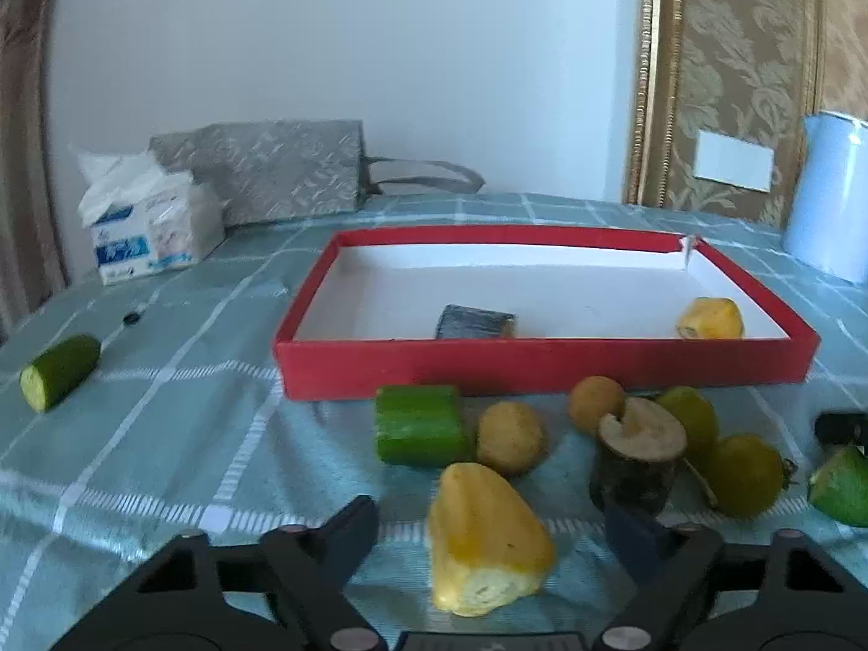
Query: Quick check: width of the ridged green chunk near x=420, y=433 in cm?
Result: 3.4 cm.
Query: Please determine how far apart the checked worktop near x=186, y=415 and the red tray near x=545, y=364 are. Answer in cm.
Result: 18.6 cm.
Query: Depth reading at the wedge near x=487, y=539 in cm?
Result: 12.6 cm.
